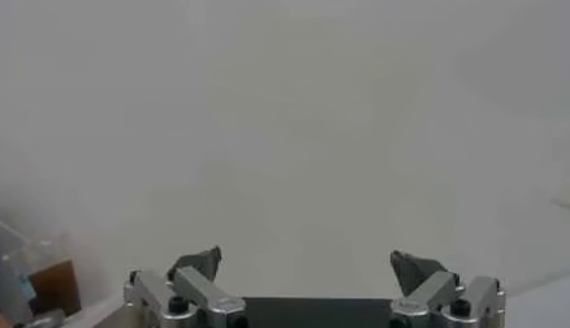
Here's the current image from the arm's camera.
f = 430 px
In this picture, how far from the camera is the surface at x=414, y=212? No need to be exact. roughly 25 inches
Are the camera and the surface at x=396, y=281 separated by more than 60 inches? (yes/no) no
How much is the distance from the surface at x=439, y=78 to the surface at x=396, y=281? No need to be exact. roughly 12 inches
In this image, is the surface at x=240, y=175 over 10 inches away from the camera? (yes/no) yes
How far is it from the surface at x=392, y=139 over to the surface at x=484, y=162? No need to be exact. roughly 5 inches
